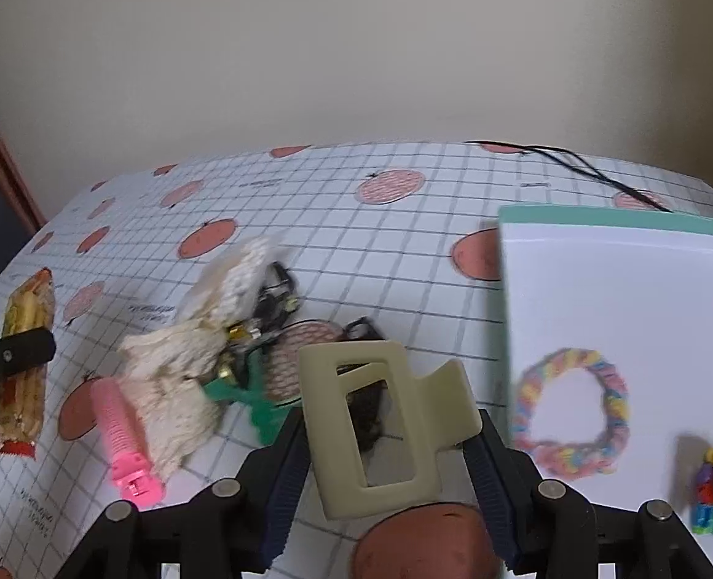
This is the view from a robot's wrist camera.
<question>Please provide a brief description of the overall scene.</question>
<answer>A black gripper holds a cream-coloured object above a table covered with a white, grid-patterned cloth printed with reddish round fruit. A cluttered group of small items lies on the left, including a bright pink object and a pale textured fabric, while a white surface with a teal edge is on the right. A plain pale wall stands behind the table.</answer>
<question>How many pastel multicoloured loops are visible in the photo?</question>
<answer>There is one pastel multicoloured loop.</answer>
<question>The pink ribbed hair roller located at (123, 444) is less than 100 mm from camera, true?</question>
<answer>no</answer>
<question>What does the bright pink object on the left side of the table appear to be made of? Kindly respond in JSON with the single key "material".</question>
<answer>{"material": "plastic"}</answer>
